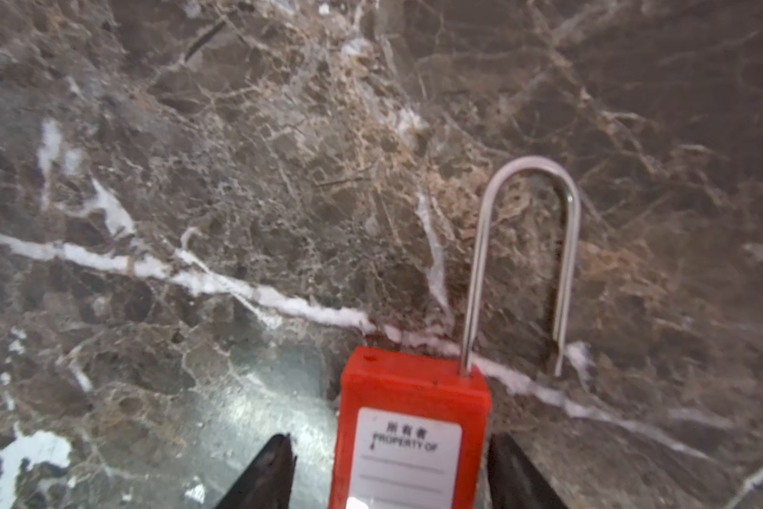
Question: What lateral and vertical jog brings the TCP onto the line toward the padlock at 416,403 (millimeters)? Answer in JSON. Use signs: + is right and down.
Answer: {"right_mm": 8, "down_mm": -15}

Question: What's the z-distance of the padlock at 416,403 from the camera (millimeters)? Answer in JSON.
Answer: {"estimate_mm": 90}

